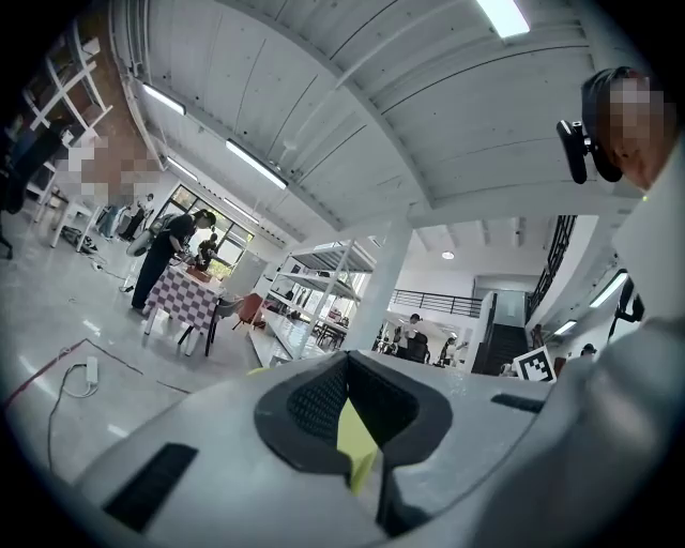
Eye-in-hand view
Distance, the surface at <462, 333> to the surface at <435, 193> (meters)?
Approx. 6.26 m.
Distance of the surface at <462, 333> from the lens (meters)?
Approx. 5.49 m.
Compare the surface at <391, 194> with the surface at <292, 188>: which one is closer to the camera?
The surface at <391, 194>.
Compute the norm of the vector from the surface at <320, 201> to the surface at <391, 194>. [meters]
Approx. 1.45 m.
Depth check: is the surface at <435, 193> in front of the surface at <320, 201> from the camera's point of view?
Yes.
What is the depth value of the surface at <302, 152> (meters)?
Approx. 2.04 m.
What's the camera depth reading for the surface at <254, 326> (meters)?
Approx. 3.25 m.
